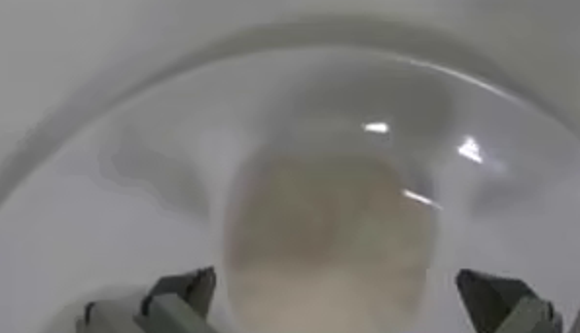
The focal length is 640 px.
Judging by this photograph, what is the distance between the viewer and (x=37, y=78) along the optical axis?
0.878ft

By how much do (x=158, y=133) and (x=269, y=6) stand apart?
76 mm

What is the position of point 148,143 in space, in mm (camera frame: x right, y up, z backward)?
(-55, 9, -252)

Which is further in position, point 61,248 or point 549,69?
point 549,69

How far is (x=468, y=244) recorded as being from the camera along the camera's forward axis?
0.271 m

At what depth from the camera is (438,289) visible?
0.885 ft

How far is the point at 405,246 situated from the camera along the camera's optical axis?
269 mm

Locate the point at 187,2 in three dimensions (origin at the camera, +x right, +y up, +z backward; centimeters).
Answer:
(-4.4, 7.1, -27.5)

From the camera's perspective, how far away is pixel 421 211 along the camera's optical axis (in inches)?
10.60

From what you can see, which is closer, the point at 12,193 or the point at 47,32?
the point at 12,193

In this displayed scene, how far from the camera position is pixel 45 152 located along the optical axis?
0.266 meters

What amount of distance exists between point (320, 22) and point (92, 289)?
0.146m

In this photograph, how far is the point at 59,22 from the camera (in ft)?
0.886

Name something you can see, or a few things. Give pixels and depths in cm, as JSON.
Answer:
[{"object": "baozi", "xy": [331, 238], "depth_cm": 26.6}]

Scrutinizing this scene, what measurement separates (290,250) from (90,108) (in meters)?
0.103

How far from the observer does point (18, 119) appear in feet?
0.872

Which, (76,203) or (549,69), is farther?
(549,69)

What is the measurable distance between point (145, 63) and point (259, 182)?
7.1 centimetres
